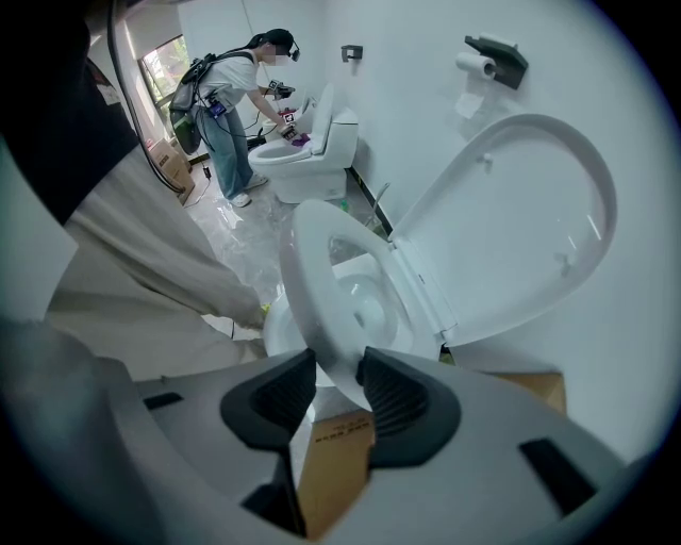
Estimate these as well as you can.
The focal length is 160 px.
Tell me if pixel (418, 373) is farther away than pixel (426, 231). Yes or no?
no

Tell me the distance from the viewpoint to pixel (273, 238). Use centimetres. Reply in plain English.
I'd estimate 109.3 cm.

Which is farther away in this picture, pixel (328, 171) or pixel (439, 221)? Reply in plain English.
pixel (328, 171)

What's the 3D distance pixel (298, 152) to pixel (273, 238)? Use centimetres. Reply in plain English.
Around 61.4 cm.

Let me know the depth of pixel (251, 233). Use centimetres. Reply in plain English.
It's about 111.4 cm away.

